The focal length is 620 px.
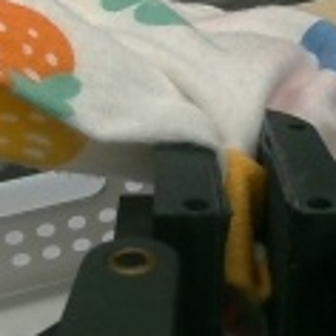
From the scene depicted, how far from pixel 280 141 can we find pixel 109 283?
0.040m

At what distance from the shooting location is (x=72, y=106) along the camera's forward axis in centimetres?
9.7

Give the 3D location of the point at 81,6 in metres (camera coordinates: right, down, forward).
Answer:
(-0.018, -0.034, 0.128)

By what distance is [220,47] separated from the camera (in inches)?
5.05

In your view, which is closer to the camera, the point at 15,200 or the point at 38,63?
the point at 38,63

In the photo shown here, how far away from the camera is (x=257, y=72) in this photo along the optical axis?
4.75 inches

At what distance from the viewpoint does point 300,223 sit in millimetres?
76

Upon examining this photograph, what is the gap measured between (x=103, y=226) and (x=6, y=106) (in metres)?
0.206

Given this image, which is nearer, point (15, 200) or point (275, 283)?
point (275, 283)

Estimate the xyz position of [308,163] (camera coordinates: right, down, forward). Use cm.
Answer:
(2.0, -0.1, 8.8)

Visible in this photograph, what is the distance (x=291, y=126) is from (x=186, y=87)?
2.2 cm

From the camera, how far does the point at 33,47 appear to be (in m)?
0.099

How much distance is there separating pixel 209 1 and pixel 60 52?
1.808 meters

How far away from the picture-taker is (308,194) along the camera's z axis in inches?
3.14

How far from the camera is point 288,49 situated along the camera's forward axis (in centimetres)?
13.5

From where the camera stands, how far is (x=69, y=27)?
10.7cm
